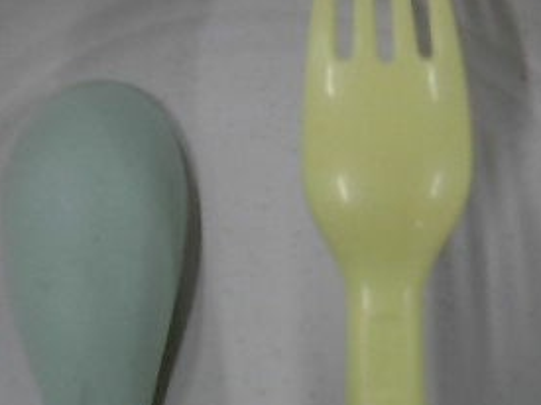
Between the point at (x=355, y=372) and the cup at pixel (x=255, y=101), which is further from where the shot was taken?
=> No cup visible.
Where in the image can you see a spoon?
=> (x=93, y=268)
